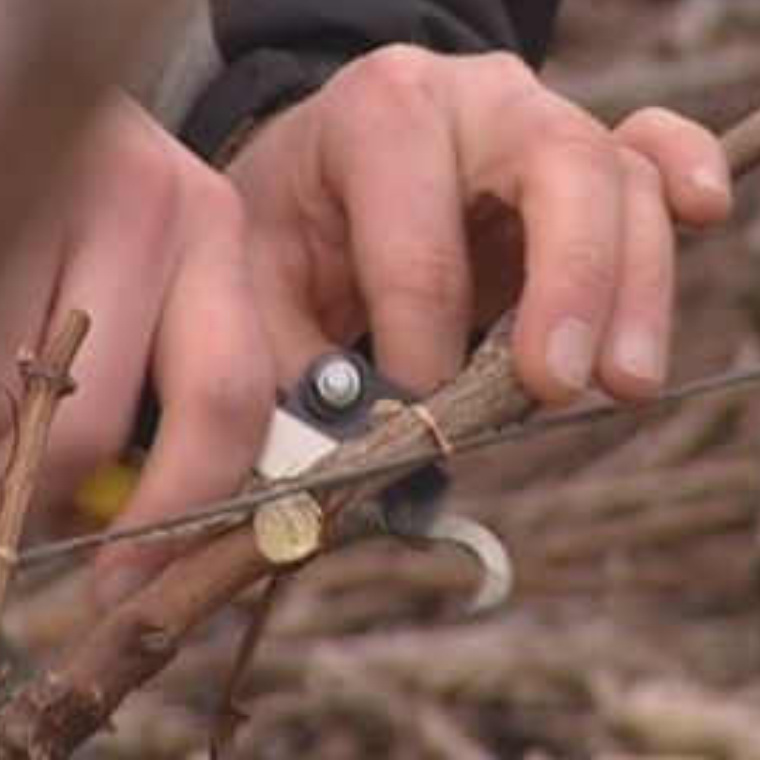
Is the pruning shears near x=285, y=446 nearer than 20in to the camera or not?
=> No
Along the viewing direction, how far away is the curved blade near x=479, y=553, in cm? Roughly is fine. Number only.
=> 122
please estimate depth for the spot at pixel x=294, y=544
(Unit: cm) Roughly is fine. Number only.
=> 117
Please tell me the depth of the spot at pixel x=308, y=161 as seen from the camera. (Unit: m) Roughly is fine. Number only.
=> 1.38
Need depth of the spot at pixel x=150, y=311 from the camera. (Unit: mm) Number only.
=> 1217
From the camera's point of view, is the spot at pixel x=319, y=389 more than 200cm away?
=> No
